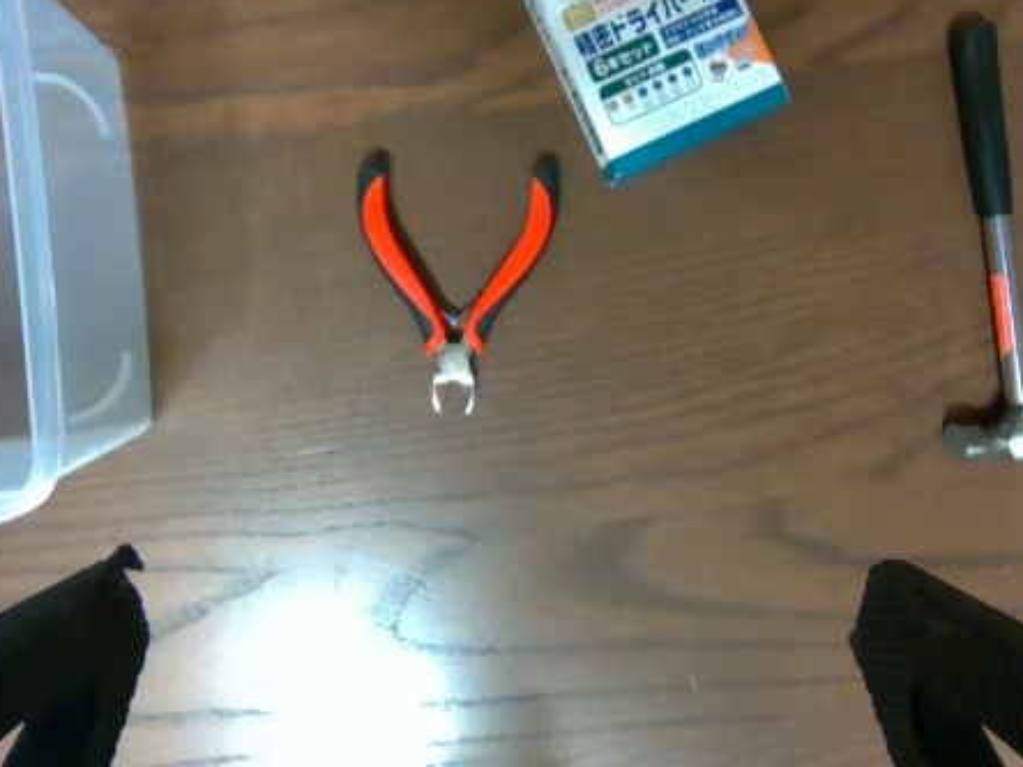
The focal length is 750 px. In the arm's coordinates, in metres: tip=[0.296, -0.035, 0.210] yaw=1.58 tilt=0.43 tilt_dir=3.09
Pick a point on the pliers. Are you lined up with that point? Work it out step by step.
Pliers: at (450, 328)
Going straight down, the gripper lands at: (480, 432)
Offset right in the image ≈ -0.013 m
Offset up in the image ≈ 0.043 m
Image right, in the arm's axes = (cos(yaw), sin(yaw)) = (cos(1.58), sin(1.58)) = (-0.009, 1.000)
Image up, in the arm's axes = (-sin(yaw), cos(yaw)) = (-1.000, -0.009)
Move = offset right * image right + offset up * image up = -0.013 * (-0.009, 1.000) + 0.043 * (-1.000, -0.009) = (-0.043, -0.013) m
New position = tip + move = (0.296, -0.035) + (-0.043, -0.013) = (0.253, -0.048) m
Distance to move = sqrt((-0.043)^2 + (-0.013)^2) = 0.045 m
Lined up (within 0.02 m)? 0.045 >= 0.02, so no
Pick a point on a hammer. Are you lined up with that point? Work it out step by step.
Hammer: at (1019, 441)
Going straight down, the gripper lands at: (480, 432)
Offset right in the image ≈ 0.222 m
Offset up in the image ≈ -0.001 m
Image right, in the arm's axes = (cos(yaw), sin(yaw)) = (cos(1.58), sin(1.58)) = (-0.009, 1.000)
Image up, in the arm's axes = (-sin(yaw), cos(yaw)) = (-1.000, -0.009)
Move = offset right * image right + offset up * image up = 0.222 * (-0.009, 1.000) + (-0.001) * (-1.000, -0.009) = (-0.001, 0.222) m
New position = tip + move = (0.296, -0.035) + (-0.001, 0.222) = (0.295, 0.187) m
Distance to move = sqrt((-0.001)^2 + 0.222^2) = 0.222 m
Lined up (within 0.02 m)? 0.222 >= 0.02, so no
